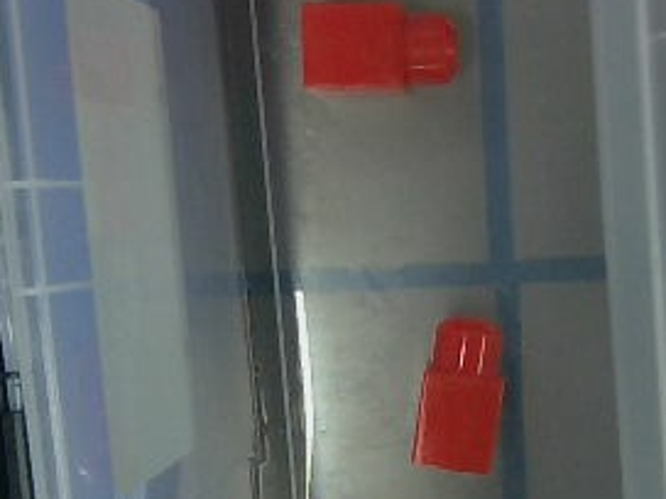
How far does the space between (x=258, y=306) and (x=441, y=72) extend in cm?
12.1

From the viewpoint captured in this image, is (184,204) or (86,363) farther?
(184,204)

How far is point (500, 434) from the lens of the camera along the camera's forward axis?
0.46 metres

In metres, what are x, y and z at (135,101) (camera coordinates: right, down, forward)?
(-0.061, -0.046, 0.369)

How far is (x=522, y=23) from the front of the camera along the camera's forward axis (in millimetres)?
452

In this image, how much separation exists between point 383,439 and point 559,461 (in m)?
0.07

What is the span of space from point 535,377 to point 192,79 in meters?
0.18

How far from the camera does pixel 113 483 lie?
0.33 metres

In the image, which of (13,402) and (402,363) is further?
(402,363)

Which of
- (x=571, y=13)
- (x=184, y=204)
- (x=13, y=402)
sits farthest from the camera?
(x=571, y=13)

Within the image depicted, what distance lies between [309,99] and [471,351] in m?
0.12

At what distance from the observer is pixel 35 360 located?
0.30 m

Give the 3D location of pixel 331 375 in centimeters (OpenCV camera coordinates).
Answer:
(-0.1, 5.2, 46.5)

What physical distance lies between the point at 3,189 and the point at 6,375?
0.05 metres

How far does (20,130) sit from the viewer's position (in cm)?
30.5

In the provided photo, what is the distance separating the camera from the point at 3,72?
0.30m

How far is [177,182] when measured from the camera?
40.1cm

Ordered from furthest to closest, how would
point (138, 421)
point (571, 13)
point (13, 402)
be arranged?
point (571, 13) → point (138, 421) → point (13, 402)

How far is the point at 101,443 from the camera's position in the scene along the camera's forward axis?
32.3cm

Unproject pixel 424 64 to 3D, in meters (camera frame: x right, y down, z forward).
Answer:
(0.034, -0.068, 0.427)

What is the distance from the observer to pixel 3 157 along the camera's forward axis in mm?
306

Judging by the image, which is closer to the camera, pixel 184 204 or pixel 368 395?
pixel 184 204
